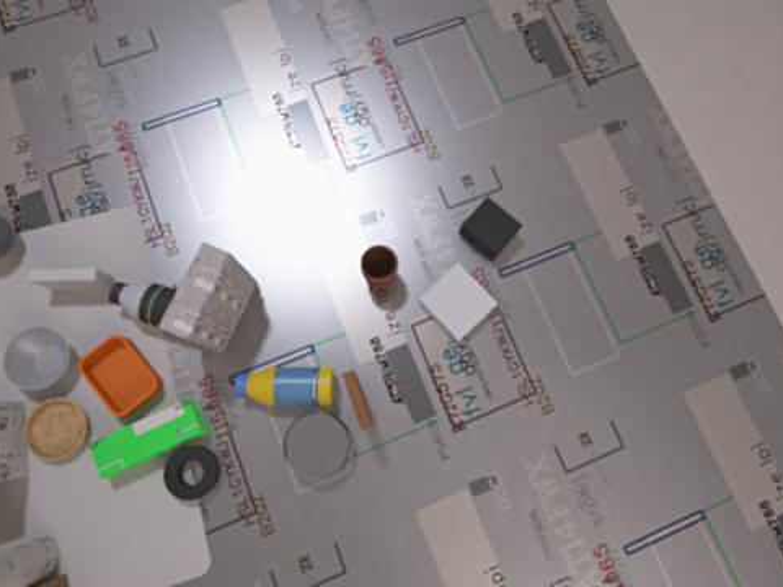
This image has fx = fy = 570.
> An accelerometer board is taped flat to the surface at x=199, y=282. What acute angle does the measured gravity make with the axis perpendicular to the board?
0 degrees
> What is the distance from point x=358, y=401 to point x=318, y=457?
10 cm
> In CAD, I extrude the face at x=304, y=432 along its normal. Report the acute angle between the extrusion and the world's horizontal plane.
90 degrees
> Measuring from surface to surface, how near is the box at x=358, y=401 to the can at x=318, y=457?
2 cm
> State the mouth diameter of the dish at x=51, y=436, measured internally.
7 cm
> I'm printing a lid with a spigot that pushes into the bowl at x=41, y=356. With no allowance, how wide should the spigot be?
8 cm
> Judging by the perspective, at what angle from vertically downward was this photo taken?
12 degrees
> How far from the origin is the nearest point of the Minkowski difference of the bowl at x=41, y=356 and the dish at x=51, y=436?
2 cm
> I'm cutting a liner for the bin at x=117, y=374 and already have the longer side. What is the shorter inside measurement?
6 cm
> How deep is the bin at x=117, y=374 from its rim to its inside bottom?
2 cm
